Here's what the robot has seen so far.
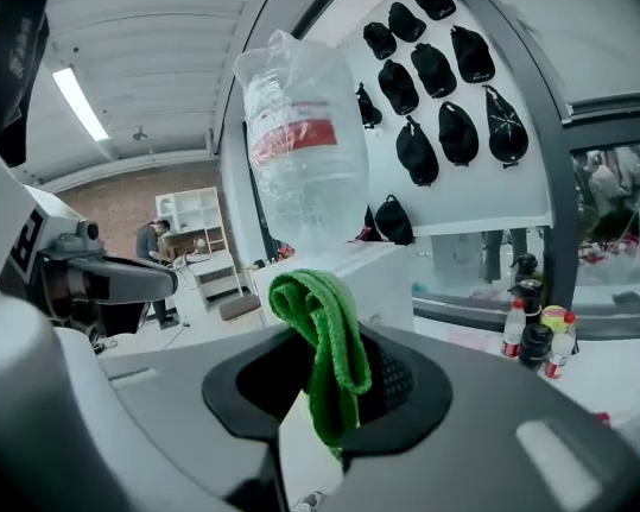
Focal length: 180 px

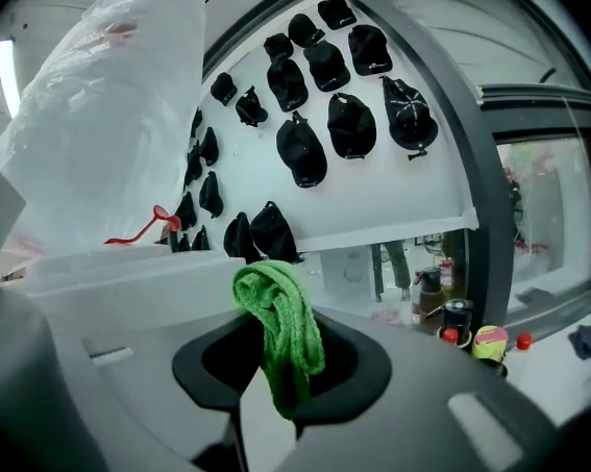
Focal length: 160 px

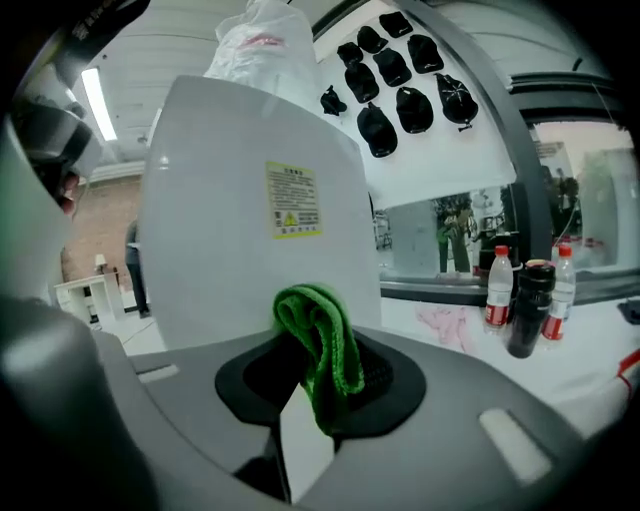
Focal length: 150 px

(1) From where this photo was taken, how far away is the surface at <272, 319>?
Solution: 11 cm
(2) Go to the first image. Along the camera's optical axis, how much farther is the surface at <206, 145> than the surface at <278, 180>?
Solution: 233 cm
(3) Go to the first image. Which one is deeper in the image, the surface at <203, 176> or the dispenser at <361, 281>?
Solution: the surface at <203, 176>
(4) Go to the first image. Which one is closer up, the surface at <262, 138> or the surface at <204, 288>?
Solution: the surface at <262, 138>
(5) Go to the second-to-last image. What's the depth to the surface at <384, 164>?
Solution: 40 cm
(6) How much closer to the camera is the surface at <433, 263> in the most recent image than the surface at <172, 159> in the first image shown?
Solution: 176 cm
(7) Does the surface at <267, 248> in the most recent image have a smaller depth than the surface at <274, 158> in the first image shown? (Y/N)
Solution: Y
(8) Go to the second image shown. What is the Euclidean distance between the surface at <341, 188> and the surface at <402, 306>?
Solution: 47 cm
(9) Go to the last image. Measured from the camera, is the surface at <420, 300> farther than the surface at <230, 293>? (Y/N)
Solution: Y
